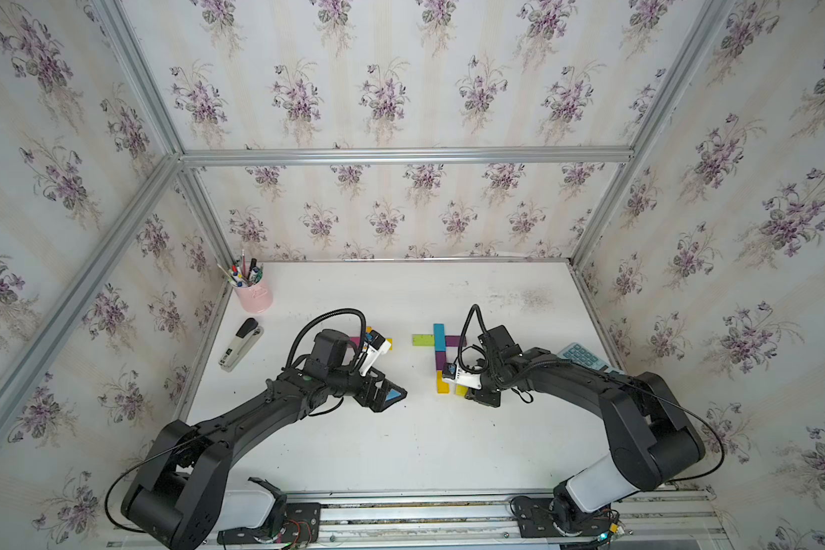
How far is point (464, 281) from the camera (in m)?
1.189
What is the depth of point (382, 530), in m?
0.746
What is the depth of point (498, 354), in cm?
74.6
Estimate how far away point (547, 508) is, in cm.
76.0
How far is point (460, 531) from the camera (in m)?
0.741
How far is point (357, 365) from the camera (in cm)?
79.2
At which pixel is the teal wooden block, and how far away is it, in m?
(438, 330), 1.057 m
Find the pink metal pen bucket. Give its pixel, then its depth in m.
(258, 297), 1.047 m
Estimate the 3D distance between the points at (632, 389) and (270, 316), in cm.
93.3
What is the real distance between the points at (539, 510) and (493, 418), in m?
0.208
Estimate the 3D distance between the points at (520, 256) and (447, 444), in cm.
72.3
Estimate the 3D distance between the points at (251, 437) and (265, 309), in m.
0.658
